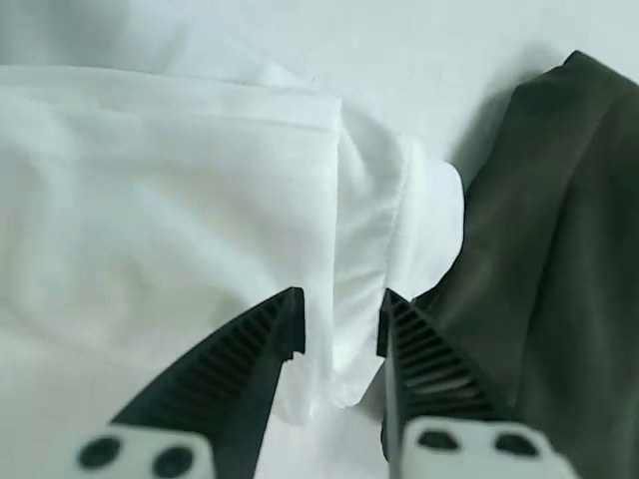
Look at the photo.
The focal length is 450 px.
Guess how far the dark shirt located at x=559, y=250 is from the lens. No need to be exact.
17 centimeters
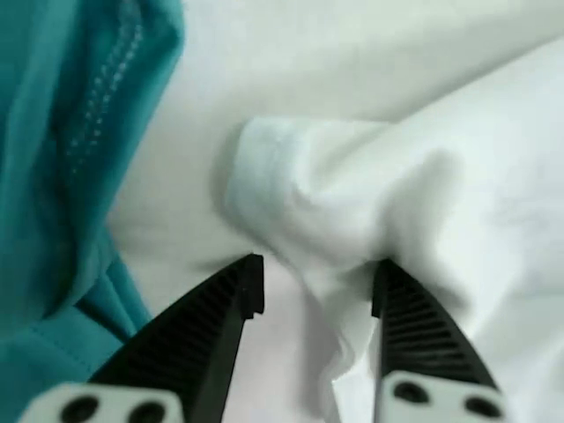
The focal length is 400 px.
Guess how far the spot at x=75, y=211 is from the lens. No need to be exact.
11 centimeters
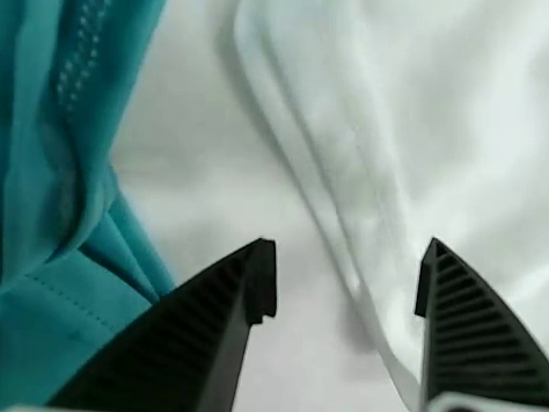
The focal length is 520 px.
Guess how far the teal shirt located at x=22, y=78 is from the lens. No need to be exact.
9 centimeters
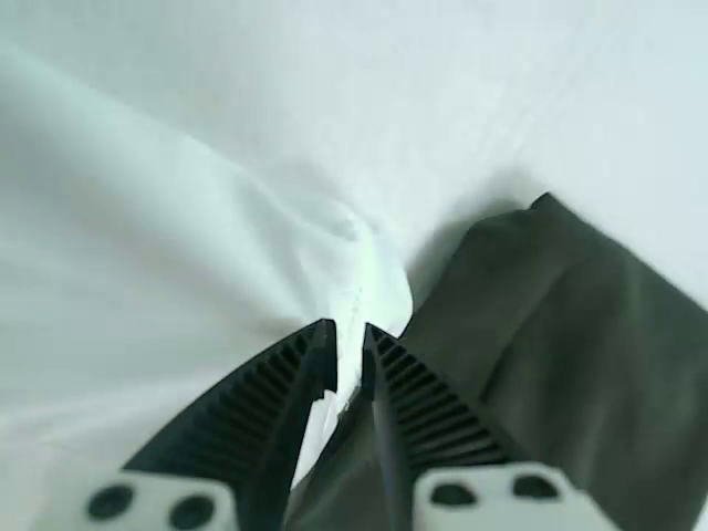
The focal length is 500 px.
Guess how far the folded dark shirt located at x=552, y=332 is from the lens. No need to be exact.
17 centimeters
